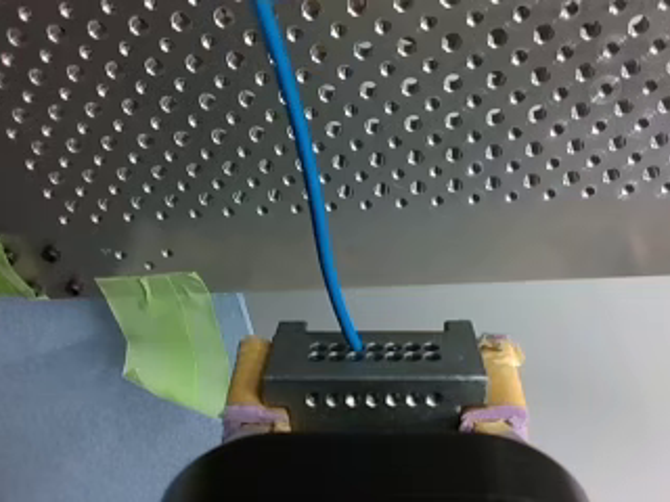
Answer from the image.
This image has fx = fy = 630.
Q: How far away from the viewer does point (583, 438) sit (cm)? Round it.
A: 51
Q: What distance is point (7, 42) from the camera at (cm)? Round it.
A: 31
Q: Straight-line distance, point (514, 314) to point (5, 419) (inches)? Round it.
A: 16
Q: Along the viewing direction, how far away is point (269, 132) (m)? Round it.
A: 0.33
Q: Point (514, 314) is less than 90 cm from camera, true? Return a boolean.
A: true
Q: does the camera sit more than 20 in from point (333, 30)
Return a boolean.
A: false
